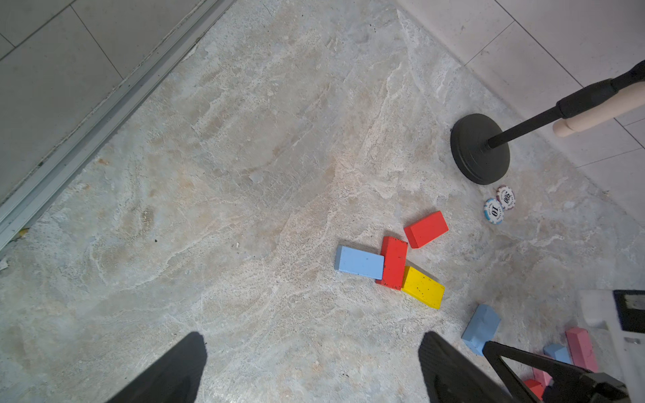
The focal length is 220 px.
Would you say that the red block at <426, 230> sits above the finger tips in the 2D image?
Yes.
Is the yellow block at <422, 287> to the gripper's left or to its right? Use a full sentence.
Measured against the claw, the yellow block at <422, 287> lies right.
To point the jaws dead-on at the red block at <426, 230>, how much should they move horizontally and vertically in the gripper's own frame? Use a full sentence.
To center the red block at <426, 230> on the tool axis, the gripper moves 15.4 centimeters to the right and 7.1 centimeters down.
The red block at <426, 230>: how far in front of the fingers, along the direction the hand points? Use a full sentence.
The fingertips would draw level with the red block at <426, 230> after a forward move of 19.8 centimeters.
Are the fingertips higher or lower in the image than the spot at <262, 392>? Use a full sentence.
The fingertips are higher in the image.
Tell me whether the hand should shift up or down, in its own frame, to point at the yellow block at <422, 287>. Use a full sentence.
In the gripper's own frame, pointing straight at the yellow block at <422, 287> requires the gripper to move down.
